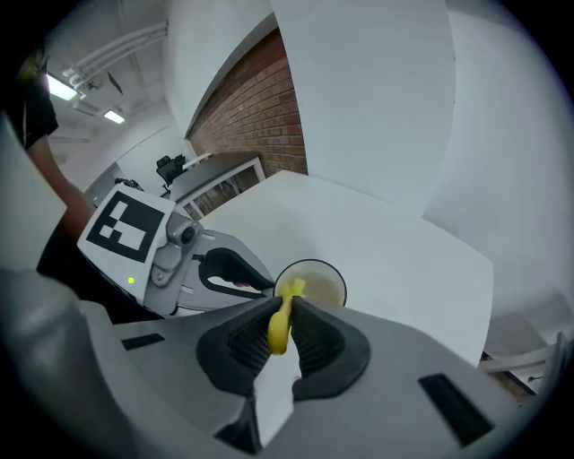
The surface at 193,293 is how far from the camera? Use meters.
0.104
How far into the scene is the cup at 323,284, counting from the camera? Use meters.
0.142
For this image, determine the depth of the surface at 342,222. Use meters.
0.312
